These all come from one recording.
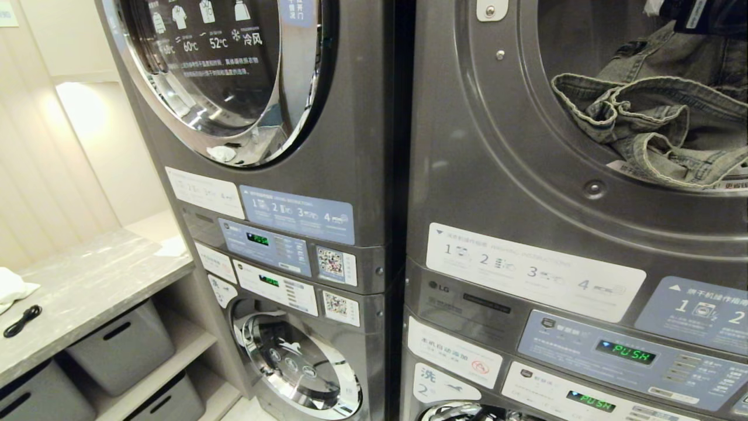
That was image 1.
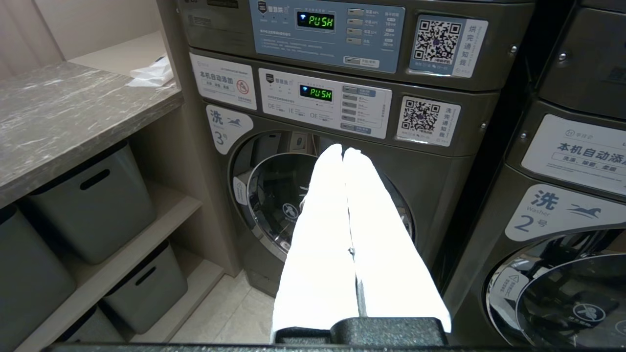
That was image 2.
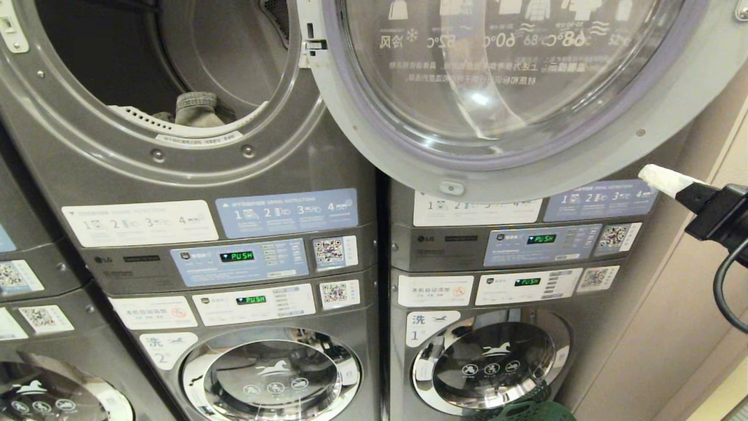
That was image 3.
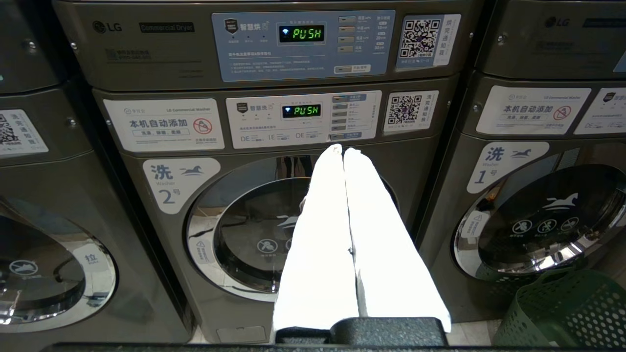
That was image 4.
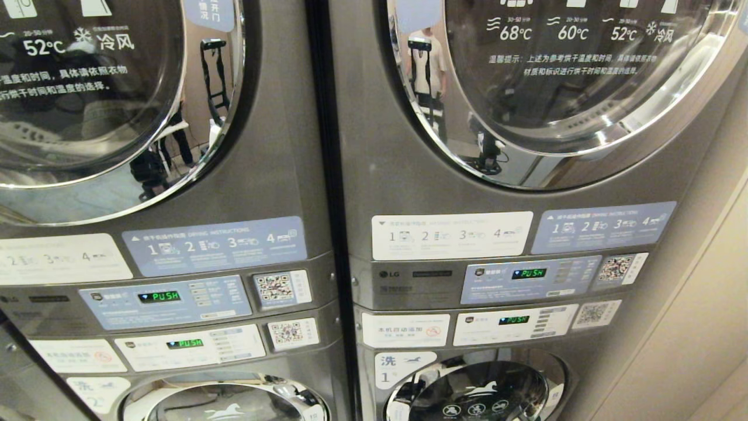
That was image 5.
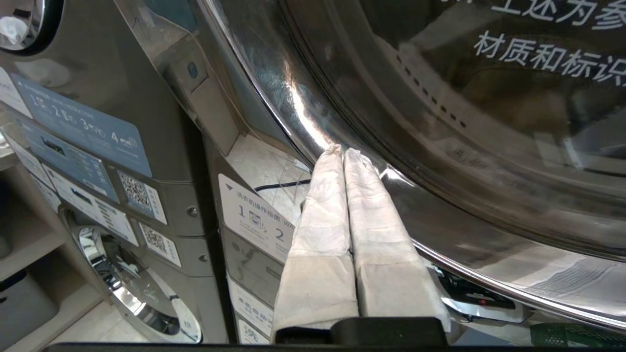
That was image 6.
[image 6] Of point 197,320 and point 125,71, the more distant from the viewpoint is point 197,320.
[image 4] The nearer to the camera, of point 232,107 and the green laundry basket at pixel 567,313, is point 232,107.
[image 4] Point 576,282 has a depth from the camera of 1101 mm.
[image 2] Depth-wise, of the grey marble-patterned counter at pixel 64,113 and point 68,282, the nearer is the grey marble-patterned counter at pixel 64,113.
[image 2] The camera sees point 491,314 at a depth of 803 mm.
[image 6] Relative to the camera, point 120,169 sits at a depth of 498 mm.
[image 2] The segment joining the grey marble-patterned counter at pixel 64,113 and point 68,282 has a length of 461 mm.
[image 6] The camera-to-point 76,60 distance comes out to 378 mm.
